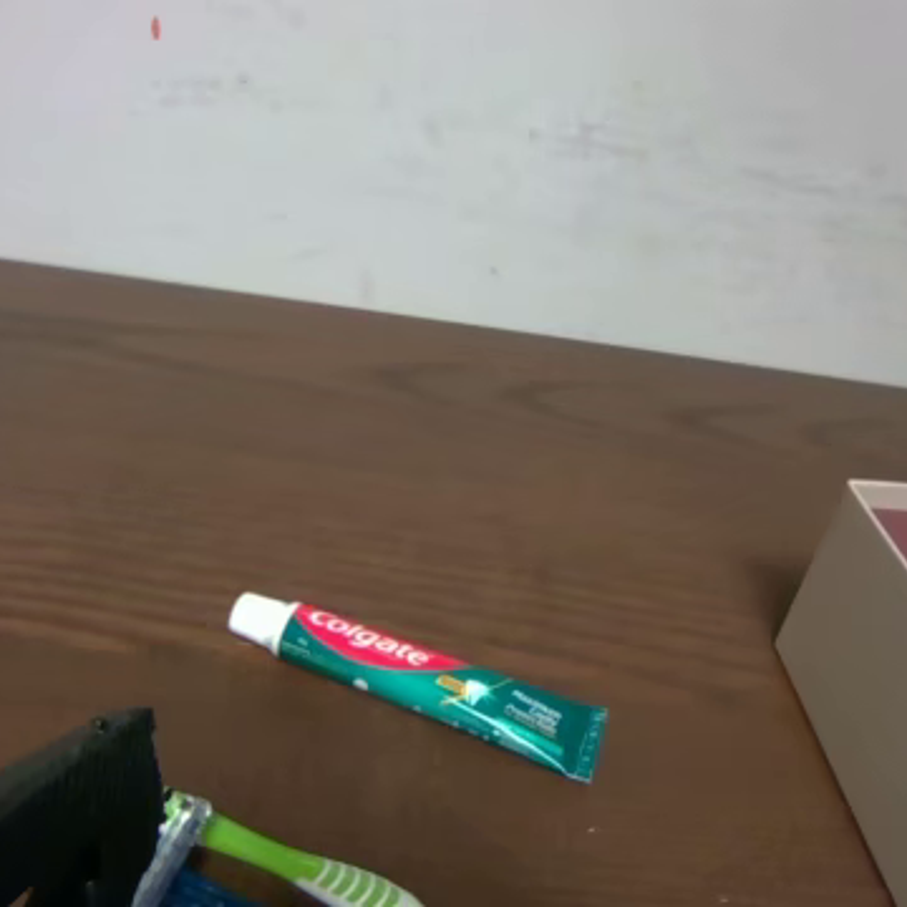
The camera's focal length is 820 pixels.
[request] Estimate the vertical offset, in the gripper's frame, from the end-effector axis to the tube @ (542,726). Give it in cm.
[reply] down by 15
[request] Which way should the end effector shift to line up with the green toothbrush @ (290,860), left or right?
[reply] left
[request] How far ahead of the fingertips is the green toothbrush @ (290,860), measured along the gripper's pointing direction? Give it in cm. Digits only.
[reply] 9
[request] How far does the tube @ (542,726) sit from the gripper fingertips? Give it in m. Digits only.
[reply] 0.21
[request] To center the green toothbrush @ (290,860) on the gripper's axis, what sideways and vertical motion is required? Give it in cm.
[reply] left by 7, down by 14
